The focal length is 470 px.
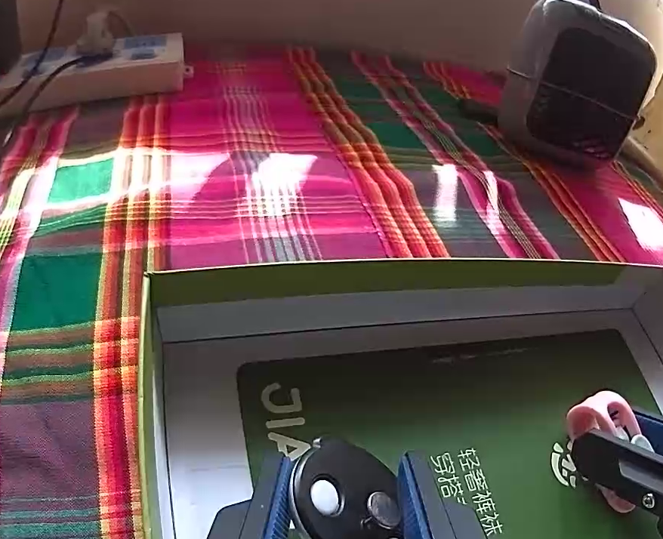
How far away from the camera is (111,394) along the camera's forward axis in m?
0.140

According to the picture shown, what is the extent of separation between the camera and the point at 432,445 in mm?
147

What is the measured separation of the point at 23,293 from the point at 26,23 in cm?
34.4

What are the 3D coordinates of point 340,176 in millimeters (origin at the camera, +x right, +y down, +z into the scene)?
(5, -52, 255)

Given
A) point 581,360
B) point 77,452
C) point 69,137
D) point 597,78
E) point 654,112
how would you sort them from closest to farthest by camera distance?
point 77,452, point 581,360, point 69,137, point 597,78, point 654,112

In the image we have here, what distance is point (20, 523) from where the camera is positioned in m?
0.102

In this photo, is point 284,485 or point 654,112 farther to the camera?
point 654,112

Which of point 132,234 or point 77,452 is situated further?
point 132,234

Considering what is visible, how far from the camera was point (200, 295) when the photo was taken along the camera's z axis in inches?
5.72

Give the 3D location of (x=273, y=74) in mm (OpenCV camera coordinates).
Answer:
(-47, -161, 356)

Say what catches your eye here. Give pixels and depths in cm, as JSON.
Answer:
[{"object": "round black disc", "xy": [353, 512], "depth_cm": 9.9}]

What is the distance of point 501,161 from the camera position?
318mm

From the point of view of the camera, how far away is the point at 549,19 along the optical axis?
10.94 inches

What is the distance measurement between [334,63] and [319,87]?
0.232 feet

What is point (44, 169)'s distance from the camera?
0.733 ft

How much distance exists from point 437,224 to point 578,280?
0.081 m

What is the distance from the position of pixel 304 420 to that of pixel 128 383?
0.201ft

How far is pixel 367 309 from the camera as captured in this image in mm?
167
